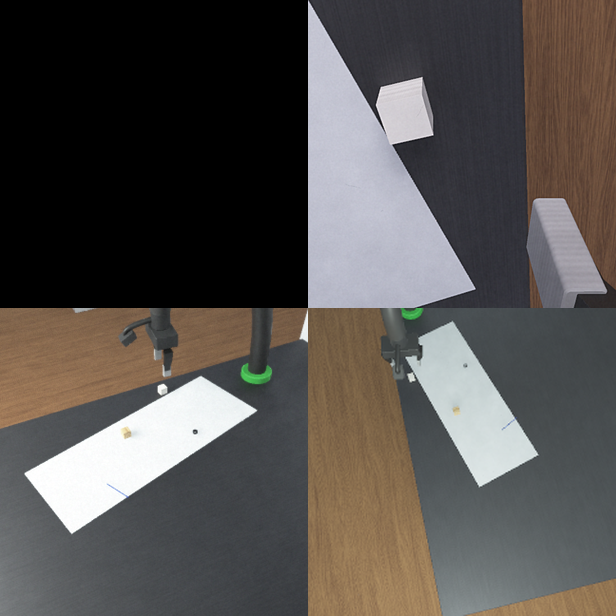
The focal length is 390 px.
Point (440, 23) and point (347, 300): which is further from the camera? point (347, 300)
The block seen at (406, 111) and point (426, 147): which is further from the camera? point (426, 147)
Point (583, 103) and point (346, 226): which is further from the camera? point (583, 103)
